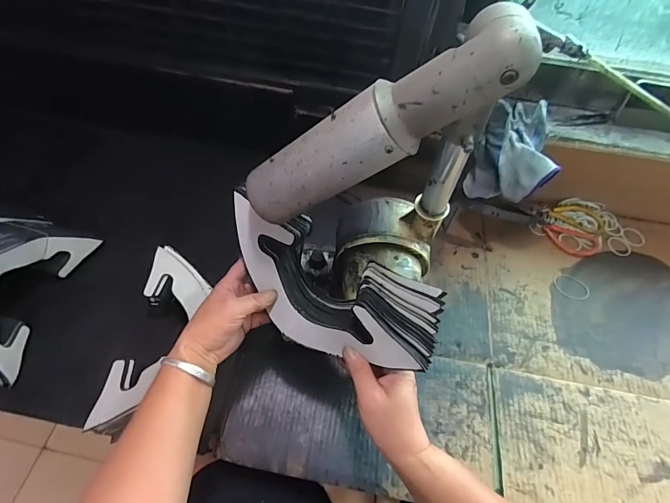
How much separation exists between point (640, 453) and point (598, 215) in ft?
1.40

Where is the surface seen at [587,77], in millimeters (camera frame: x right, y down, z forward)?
(444, -305, 656)

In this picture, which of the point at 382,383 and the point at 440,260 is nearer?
the point at 382,383

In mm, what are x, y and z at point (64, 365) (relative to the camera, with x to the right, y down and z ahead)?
(-418, 175, 574)

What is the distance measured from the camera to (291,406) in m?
0.56

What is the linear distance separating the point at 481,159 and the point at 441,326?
0.28 meters

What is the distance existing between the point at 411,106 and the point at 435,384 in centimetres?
44.3

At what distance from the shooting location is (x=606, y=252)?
735 millimetres

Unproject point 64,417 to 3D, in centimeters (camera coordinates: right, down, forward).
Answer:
(-39.1, 24.0, 54.0)

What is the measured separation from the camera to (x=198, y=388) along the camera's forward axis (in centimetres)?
39.3

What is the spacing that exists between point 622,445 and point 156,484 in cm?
60.2

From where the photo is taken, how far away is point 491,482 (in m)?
0.51

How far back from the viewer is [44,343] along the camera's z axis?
1.879ft

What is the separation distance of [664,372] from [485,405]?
30.3cm

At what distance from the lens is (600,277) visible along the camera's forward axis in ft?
2.24

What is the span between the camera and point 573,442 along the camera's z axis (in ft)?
1.77

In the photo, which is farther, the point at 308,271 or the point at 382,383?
the point at 308,271

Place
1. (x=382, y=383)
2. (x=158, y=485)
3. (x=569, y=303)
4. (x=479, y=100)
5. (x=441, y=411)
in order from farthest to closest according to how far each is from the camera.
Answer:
(x=569, y=303) > (x=441, y=411) > (x=382, y=383) > (x=158, y=485) > (x=479, y=100)

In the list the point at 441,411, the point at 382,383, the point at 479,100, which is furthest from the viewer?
the point at 441,411

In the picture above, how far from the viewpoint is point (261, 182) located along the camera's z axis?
363mm

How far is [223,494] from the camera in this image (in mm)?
506

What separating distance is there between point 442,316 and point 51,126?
0.83 m
